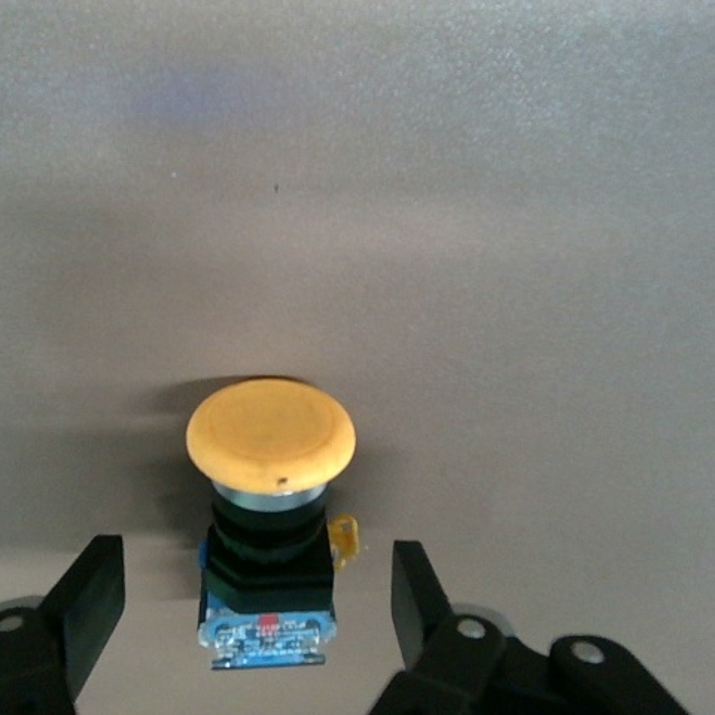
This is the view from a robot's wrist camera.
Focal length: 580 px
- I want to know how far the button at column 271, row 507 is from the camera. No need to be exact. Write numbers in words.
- five inches
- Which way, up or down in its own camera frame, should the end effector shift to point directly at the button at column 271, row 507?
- up
